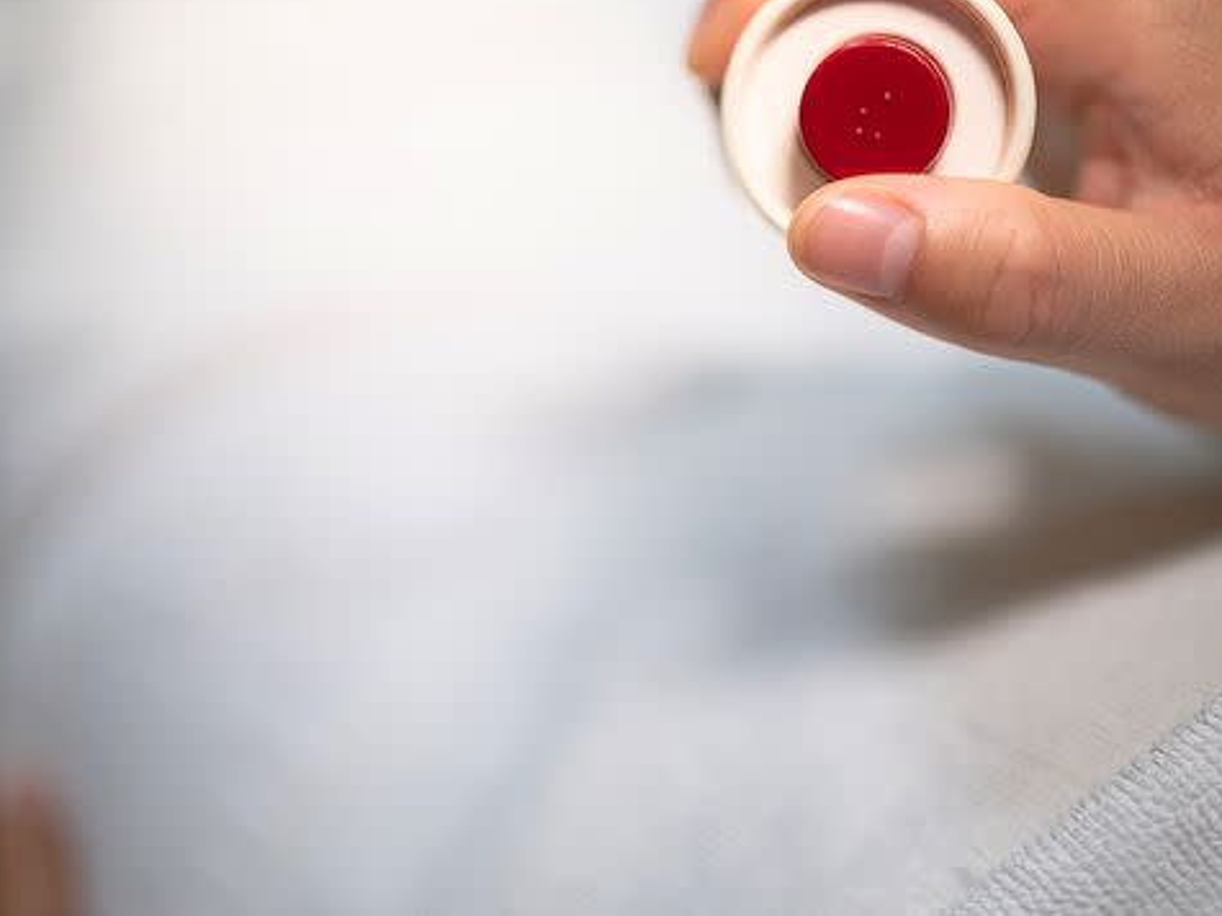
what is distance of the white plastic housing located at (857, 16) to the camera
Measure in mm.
252 mm

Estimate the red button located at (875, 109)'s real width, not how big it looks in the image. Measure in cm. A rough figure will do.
2 cm

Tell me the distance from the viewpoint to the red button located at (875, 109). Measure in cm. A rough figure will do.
25 cm

